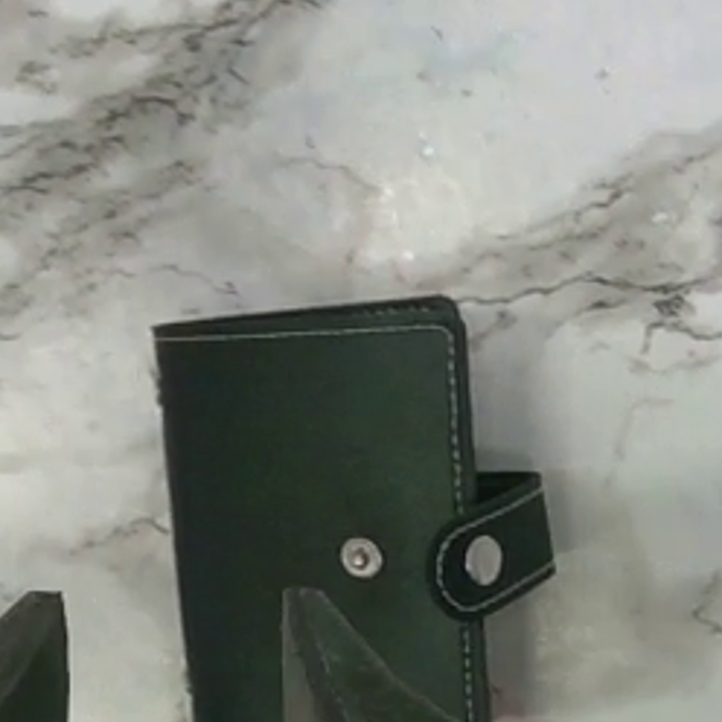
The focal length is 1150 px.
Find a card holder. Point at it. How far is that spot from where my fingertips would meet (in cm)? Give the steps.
Where the fingertips would meet: pixel (170, 621), depth ≈ 14.9 cm
Card holder: pixel (327, 510), depth ≈ 24.6 cm
Forward = object depth − fingertip depth = 24.6 − 14.9 = 9.7 cm
Right of the fingertips ≈ 3.0 cm
Down from the fingertips ≈ -1.1 cm
Straight-line distance = √(forward² + right² + down²) = √(9.7² + 3.0² + (-1.1)²) = 10.2 cm
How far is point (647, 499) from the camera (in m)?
0.245
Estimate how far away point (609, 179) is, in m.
0.237
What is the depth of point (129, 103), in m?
0.278
